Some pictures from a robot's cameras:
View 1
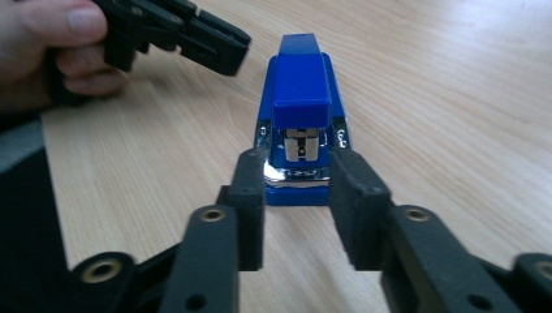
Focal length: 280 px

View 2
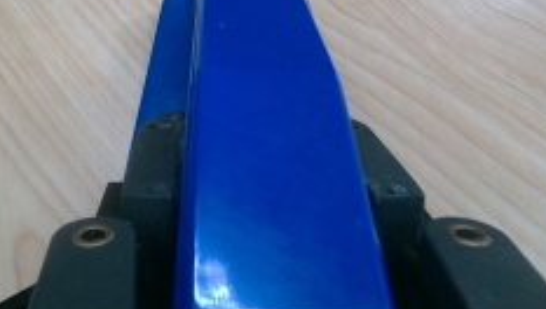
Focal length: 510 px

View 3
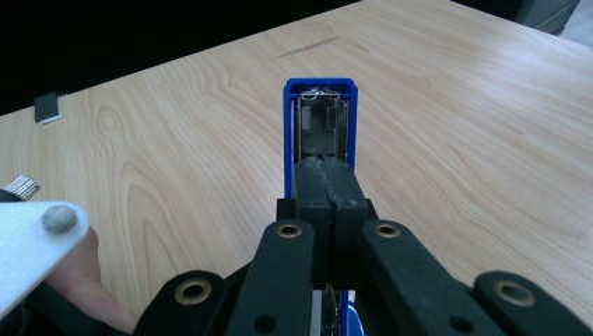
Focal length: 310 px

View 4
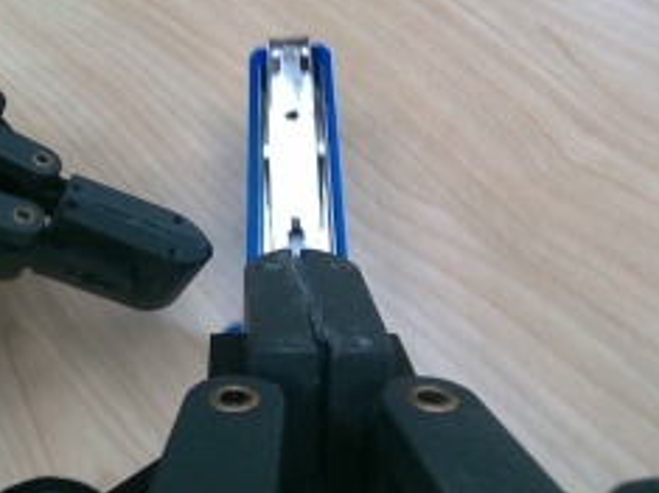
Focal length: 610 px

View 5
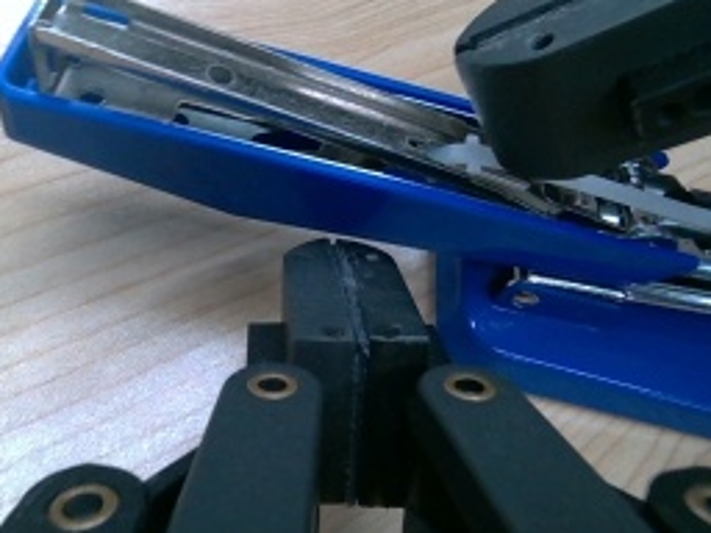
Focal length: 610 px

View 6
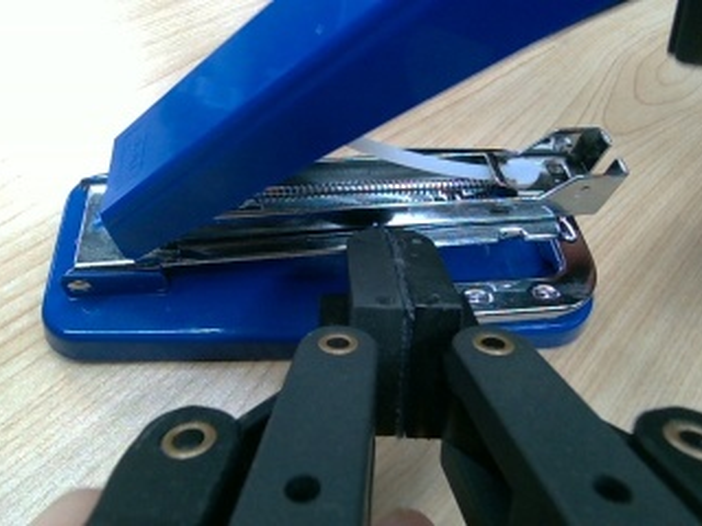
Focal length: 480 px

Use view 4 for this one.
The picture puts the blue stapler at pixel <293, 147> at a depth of 16.9 cm.
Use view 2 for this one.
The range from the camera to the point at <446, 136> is 15.6 cm.
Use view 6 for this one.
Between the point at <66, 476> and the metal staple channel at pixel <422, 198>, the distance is 9.4 cm.
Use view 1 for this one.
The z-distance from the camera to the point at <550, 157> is 15.6 cm.
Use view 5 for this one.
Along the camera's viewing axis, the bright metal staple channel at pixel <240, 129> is 9.3 cm out.
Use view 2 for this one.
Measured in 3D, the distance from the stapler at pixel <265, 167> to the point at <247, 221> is 1.0 cm.
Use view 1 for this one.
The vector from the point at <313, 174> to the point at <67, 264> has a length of 13.3 cm.
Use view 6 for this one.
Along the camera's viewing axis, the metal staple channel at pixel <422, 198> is 10.9 cm out.
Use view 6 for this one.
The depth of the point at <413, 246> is 8.1 cm.
